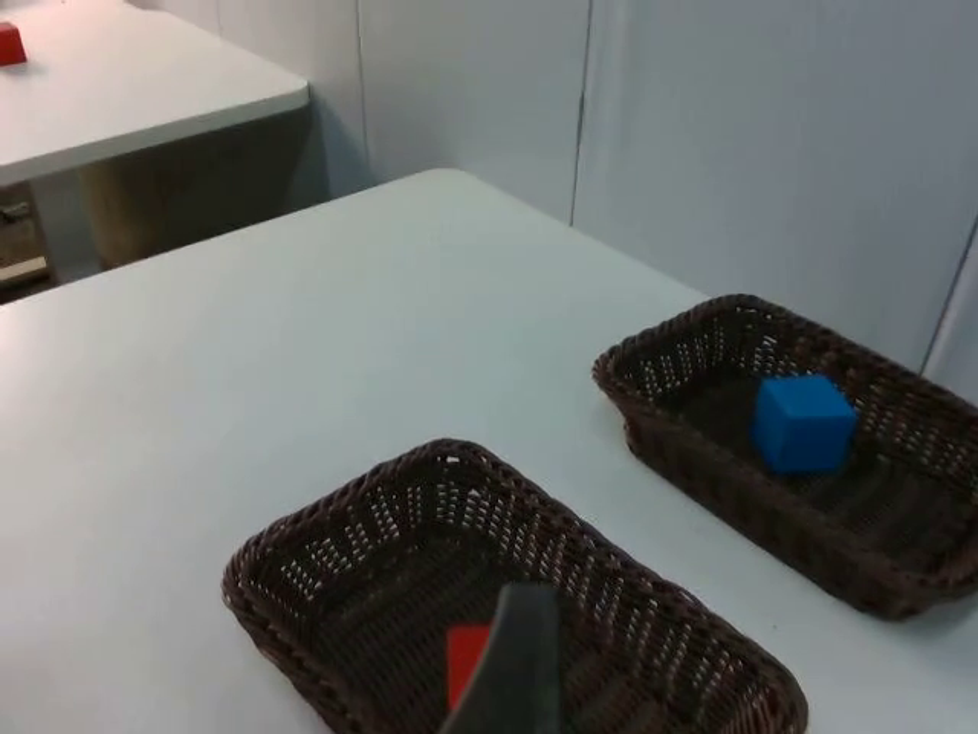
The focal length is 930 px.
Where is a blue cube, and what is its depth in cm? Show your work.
Location: (803, 427)
Edges: (754, 424), (854, 424)
Span in pixels = 854 − 754 = 100 px
True span ≈ 6.9 cm
Depth = focal length × true span / span in pixels = 930 × 6.9 / 100 = 64.2 cm
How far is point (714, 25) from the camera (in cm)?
78.3
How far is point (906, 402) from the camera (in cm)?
68.0
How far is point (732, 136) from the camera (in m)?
0.811
